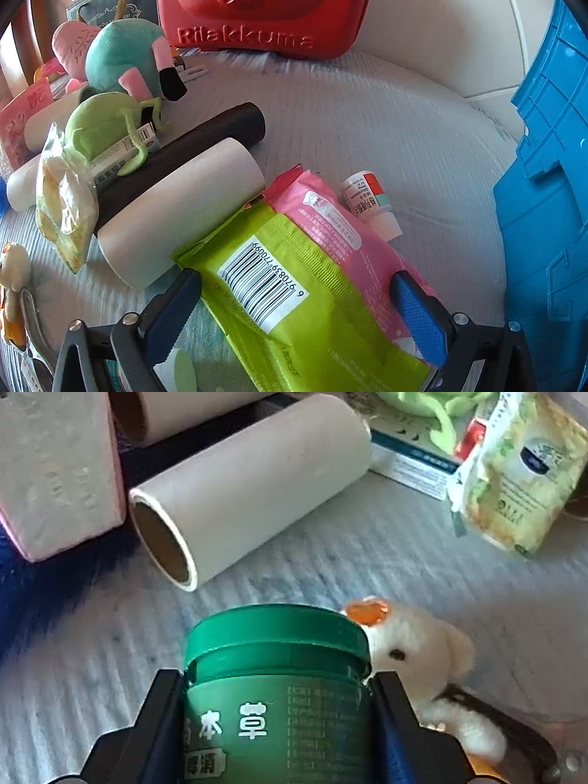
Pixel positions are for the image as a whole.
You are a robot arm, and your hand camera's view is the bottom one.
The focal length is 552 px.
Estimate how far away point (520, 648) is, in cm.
21.9
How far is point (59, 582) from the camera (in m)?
0.221
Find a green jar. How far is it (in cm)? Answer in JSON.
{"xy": [276, 726], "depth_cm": 9.4}
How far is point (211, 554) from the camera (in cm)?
20.9
